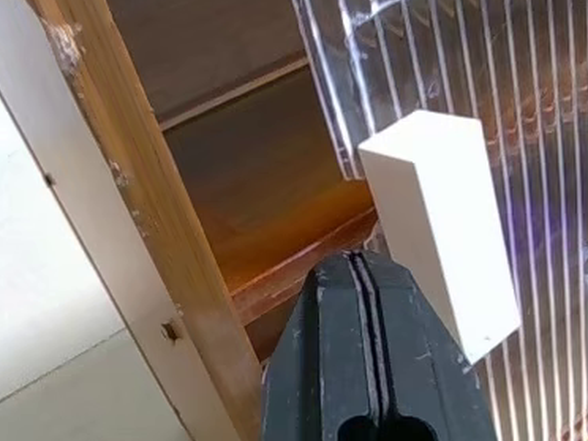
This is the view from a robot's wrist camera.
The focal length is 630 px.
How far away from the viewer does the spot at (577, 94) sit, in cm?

Approximately 16.5 centimetres.

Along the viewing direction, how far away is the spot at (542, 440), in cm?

Approximately 19.1 centimetres.

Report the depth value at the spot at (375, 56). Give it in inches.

Approximately 4.7 inches.

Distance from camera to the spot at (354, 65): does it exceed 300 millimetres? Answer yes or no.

No.

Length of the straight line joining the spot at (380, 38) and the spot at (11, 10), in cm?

Approximately 6.4 centimetres.

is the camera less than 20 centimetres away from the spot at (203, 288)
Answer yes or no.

Yes.

